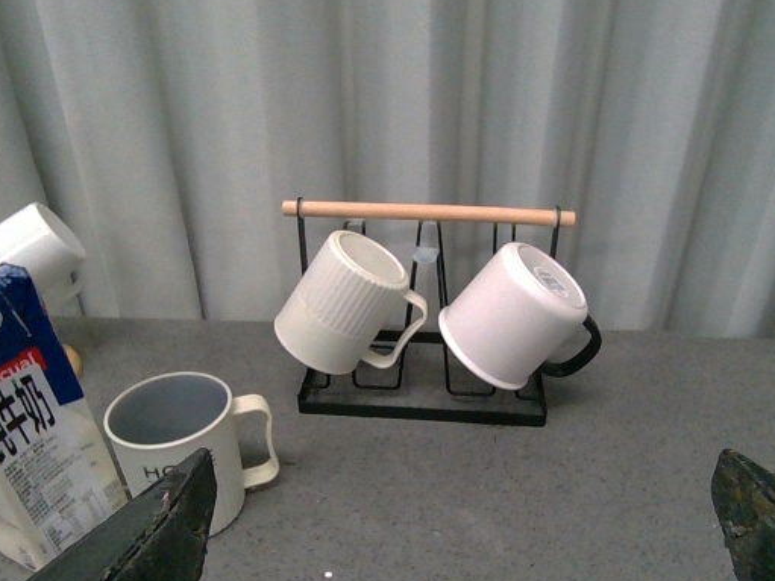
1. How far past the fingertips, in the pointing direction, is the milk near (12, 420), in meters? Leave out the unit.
0.178
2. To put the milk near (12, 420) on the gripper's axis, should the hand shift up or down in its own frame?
down
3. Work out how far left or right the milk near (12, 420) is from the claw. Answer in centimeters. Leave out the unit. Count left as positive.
21.8
